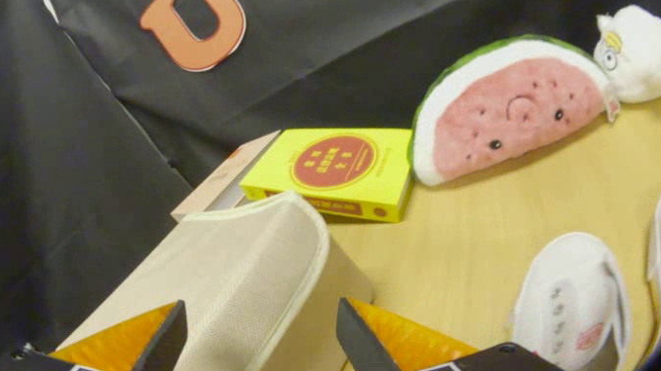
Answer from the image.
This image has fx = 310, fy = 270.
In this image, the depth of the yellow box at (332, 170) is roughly 46.8 cm.
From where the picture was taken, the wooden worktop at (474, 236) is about 31.0 cm away.
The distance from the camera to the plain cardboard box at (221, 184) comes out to 55.7 cm.
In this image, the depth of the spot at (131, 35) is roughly 71.9 cm.
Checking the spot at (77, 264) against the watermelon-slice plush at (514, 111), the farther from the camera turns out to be the spot at (77, 264).
